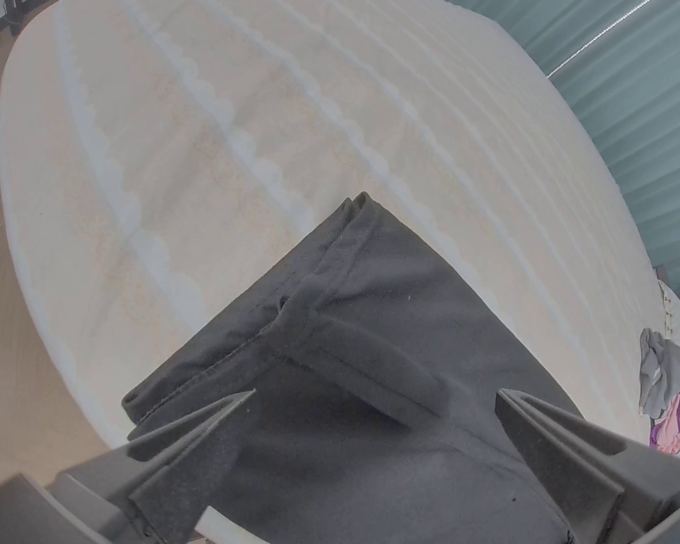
### Need the closer of point [306, 116] and point [519, 82] to the camera.
point [306, 116]

### Is it more than 61 cm from the camera to point [493, 97]? True or false?
false

### Compute the depth of point [509, 198] in camera coordinates.
24 cm

### Taking depth into account, what's the distance between point [306, 116] and point [284, 50]?
8 cm

